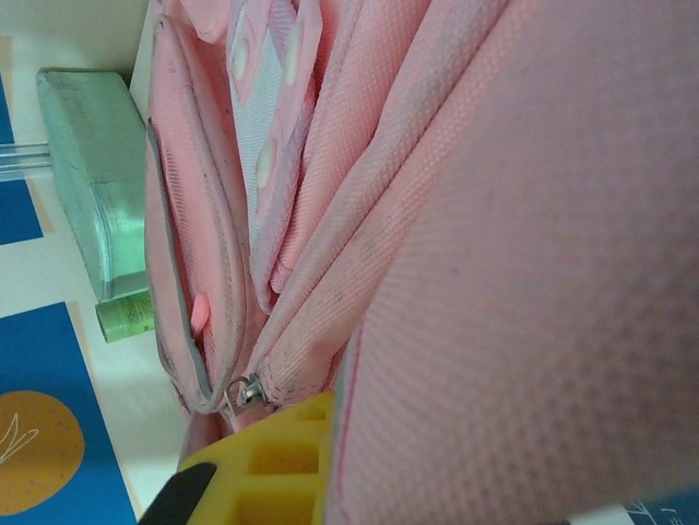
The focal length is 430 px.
Can you tell if the point at (87, 316) is more than 44 cm away from the camera? Write 1 for yes and 0 for no.
=> 1
What's the depth to the point at (42, 147)? Report lengths in cm.
=> 68.3 cm
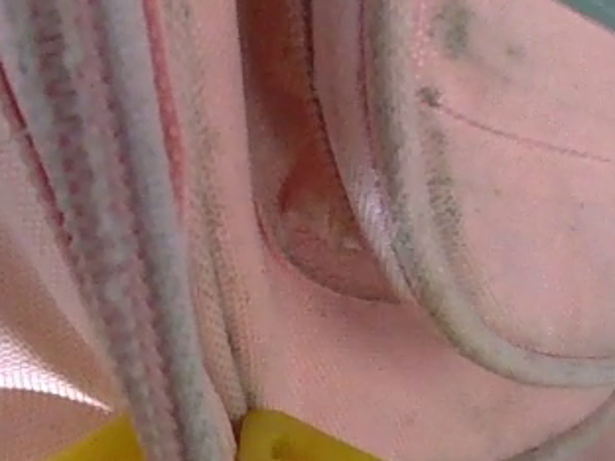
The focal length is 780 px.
Can you tell if the point at (381, 408) is more than 30 cm away from the camera? Write 1 for yes and 0 for no.
=> 0
What's the depth to the point at (160, 172)? Report lengths in cm.
=> 6.7 cm
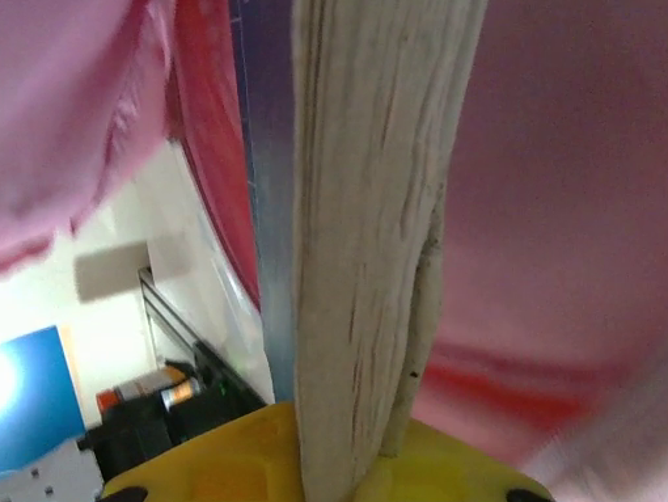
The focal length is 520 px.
Can you tell if the point at (51, 271) is more than 110 cm away from the camera? Write 1 for yes and 0 for no.
=> 0
What's the depth to the point at (645, 251)? Report lengths in cm.
=> 16.4 cm
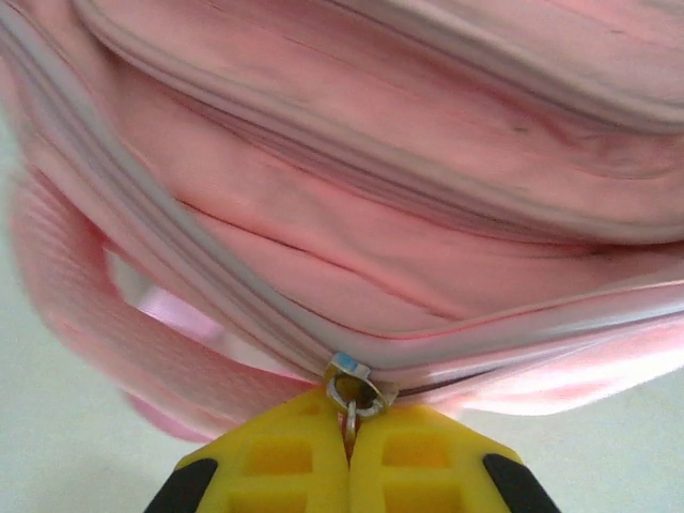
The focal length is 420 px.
Can you tell if the point at (229, 204) is more than 5 cm away from the camera? Write 1 for yes and 0 for no.
=> 1
What's the depth to the point at (20, 438)? Report lengths in cm.
=> 15.7 cm
